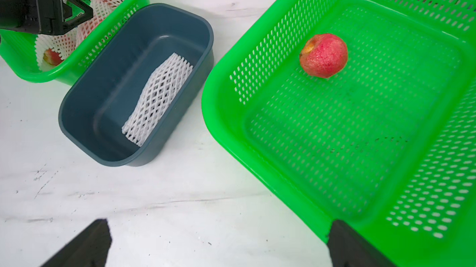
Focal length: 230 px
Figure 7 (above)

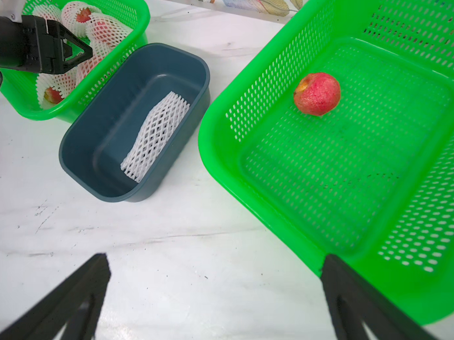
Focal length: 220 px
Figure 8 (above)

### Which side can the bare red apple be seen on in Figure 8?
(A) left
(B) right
B

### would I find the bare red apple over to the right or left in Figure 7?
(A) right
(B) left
A

